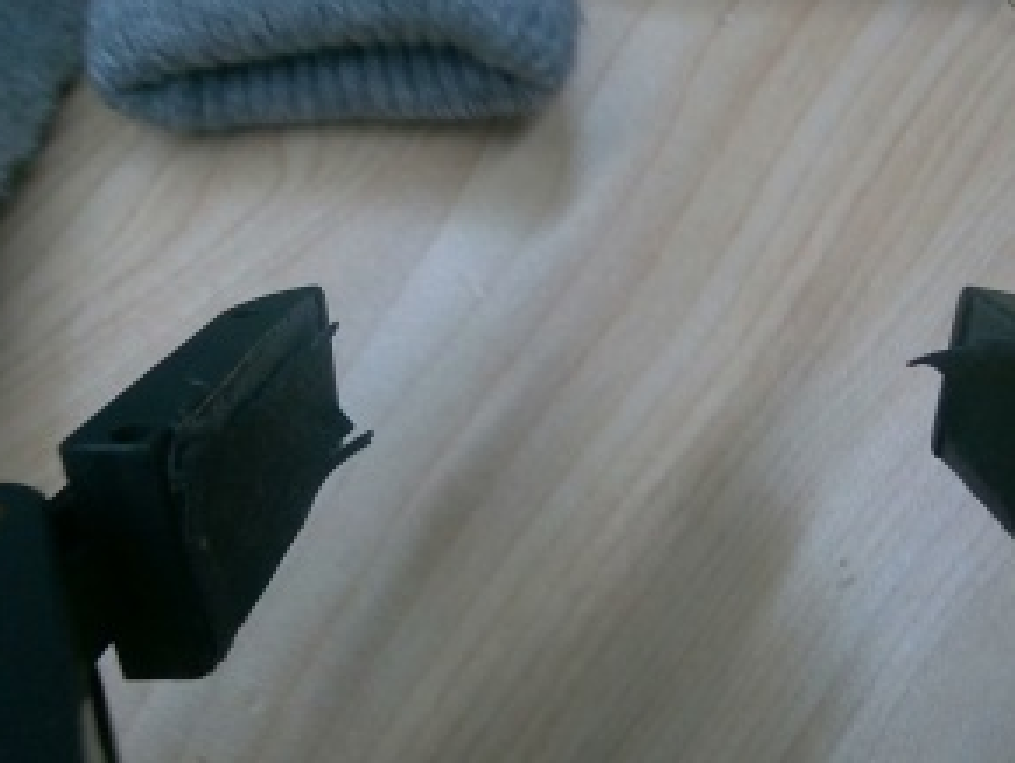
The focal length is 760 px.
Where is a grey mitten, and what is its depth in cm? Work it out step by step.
Location: (278, 22)
Edge pixels: (92, 26), (575, 26)
Apparent size = 575 - 92 = 483 px
True size ~ 8.0 cm
Depth = focal length * true size / apparent size = 760 * 8.0 / 483 = 12.6 cm
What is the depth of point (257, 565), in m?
0.079
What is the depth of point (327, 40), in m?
0.124
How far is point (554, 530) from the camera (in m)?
0.125
